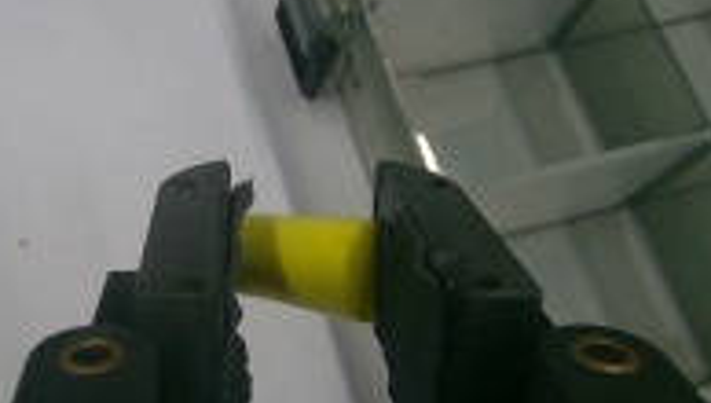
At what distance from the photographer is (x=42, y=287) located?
7.09 inches

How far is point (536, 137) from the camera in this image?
0.22 metres

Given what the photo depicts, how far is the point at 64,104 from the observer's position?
198 mm

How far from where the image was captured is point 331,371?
0.19 metres

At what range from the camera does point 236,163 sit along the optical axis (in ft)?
0.66

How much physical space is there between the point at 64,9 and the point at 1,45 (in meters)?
0.02

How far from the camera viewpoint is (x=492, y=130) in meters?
0.22

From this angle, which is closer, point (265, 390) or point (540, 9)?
point (265, 390)

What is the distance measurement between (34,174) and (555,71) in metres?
0.14

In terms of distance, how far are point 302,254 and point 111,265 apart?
11.1 centimetres

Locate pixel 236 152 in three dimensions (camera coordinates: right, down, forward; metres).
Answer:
(-0.031, -0.013, 0.202)

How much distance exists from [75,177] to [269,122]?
0.05 m

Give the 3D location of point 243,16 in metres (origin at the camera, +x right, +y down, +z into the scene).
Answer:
(-0.031, -0.051, 0.217)

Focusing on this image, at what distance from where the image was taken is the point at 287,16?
7.95 inches

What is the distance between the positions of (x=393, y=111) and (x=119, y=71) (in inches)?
3.15

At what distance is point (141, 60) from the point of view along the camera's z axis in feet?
0.68

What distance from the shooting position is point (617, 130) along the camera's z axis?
0.694 ft

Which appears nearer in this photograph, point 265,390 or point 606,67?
point 265,390

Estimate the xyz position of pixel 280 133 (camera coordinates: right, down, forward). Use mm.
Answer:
(-20, -18, 206)

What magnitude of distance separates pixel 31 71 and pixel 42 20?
0.02 m
